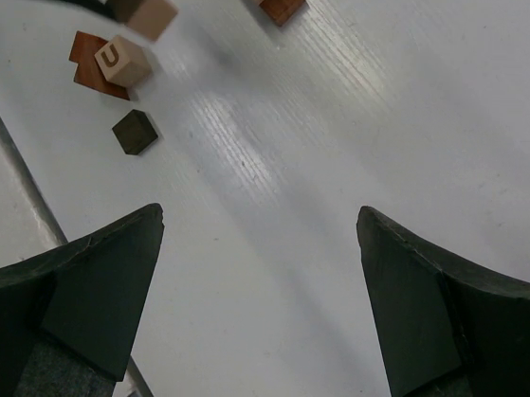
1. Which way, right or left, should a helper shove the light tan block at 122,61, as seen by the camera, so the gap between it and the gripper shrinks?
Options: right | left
right
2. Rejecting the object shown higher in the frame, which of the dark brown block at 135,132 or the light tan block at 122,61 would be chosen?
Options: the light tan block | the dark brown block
the dark brown block
